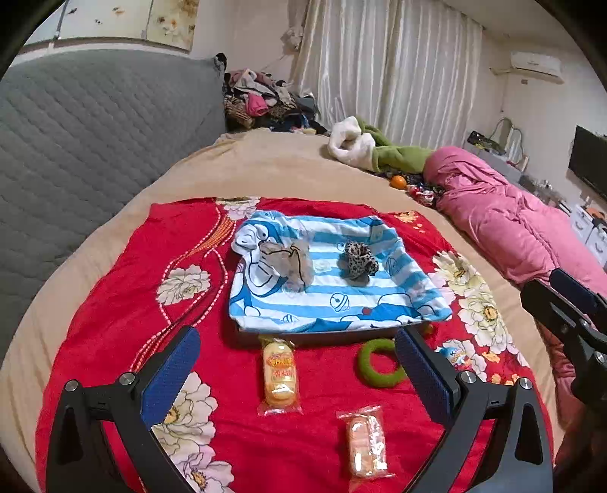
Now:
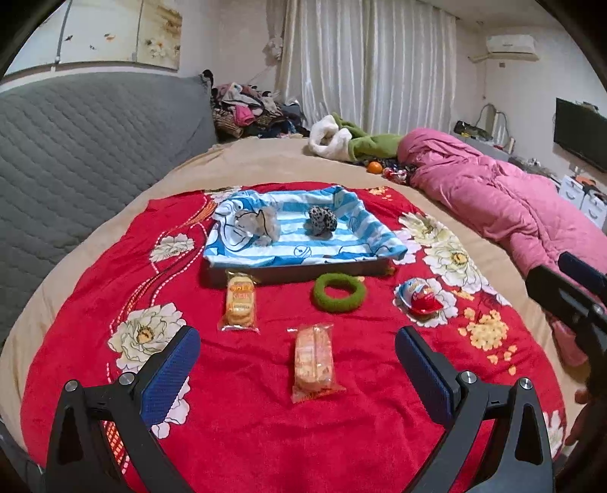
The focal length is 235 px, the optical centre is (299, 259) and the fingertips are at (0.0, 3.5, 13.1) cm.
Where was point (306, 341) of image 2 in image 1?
[360, 433]
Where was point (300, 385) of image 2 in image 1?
[356, 476]
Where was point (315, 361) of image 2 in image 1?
[370, 456]
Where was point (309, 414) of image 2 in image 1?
out of view
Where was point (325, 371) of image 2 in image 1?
[380, 464]
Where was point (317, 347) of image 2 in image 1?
[371, 439]
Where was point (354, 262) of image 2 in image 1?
[399, 326]
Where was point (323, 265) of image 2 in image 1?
[369, 331]
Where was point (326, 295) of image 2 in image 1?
[372, 369]
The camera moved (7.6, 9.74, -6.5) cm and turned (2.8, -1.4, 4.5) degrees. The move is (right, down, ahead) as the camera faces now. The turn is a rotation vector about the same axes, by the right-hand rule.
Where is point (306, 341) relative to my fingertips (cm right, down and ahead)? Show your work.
Match in image 1: (360, 433)
Lens distortion: too large to triangulate
Depth by eye ~ 24.8 cm
Right of the camera ~ 0.7 cm
Down from the camera ~ 9.0 cm
Offset = (right, down, depth) - fingertips = (0.7, 9.0, 24.8) - (0.0, 3.5, 13.1) = (0.7, 5.5, 11.7) cm
If I closed now, would that point be between the fingertips? no
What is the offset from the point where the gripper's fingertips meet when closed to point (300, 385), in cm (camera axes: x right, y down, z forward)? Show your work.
Match in image 1: (356, 476)
Lens distortion: too large to triangulate
Depth by eye ~ 20.5 cm
Right of the camera ~ 0.0 cm
Down from the camera ~ 12.2 cm
Offset = (right, down, depth) - fingertips = (0.0, 12.2, 20.5) - (0.0, 3.5, 13.1) = (0.0, 8.7, 7.4) cm
If I closed now, would that point be between the fingertips? no
